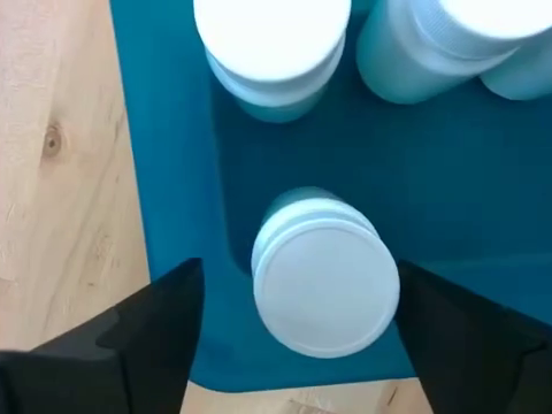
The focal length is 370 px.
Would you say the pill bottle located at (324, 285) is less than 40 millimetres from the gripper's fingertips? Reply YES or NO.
YES
